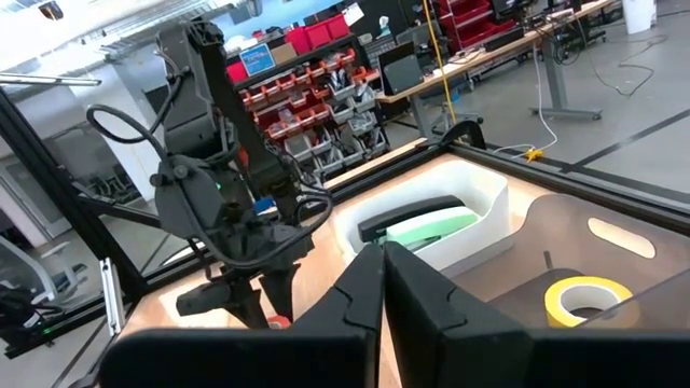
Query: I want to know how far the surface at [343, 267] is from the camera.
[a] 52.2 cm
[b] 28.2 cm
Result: [a] 52.2 cm
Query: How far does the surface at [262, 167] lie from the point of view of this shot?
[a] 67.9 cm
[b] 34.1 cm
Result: [a] 67.9 cm
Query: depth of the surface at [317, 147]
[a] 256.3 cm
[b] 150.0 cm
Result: [a] 256.3 cm
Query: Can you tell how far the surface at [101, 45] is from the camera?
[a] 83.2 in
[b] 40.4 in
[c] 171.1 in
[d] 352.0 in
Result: [c] 171.1 in
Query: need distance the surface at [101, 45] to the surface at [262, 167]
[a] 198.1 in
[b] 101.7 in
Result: [a] 198.1 in
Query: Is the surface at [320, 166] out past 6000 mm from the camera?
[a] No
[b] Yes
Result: [a] No
